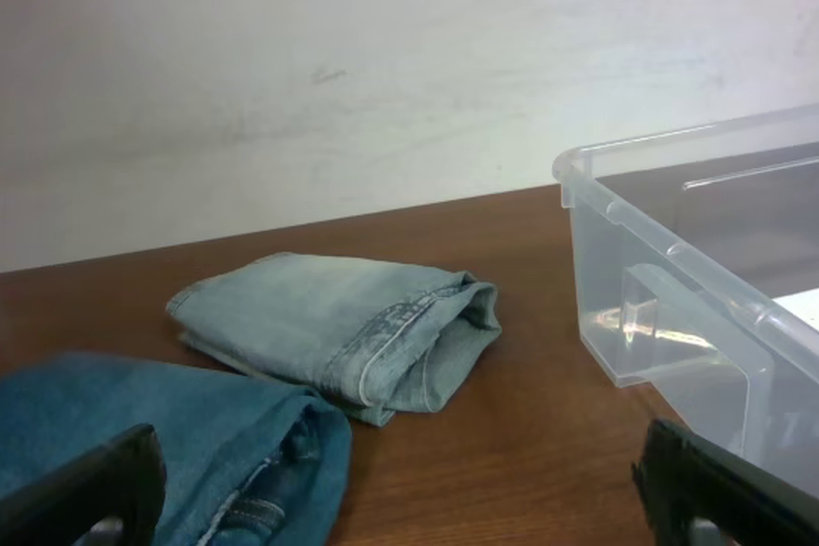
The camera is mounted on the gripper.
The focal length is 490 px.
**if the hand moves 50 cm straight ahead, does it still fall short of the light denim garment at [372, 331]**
No.

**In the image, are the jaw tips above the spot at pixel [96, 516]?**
Yes.

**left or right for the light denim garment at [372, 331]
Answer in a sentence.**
For alignment with the light denim garment at [372, 331], the direction of travel is left.

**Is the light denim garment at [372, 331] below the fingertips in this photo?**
No.

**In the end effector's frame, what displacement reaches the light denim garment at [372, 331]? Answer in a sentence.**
The gripper should go 2.2 cm to the left, 10.5 cm down and 20.5 cm forward.

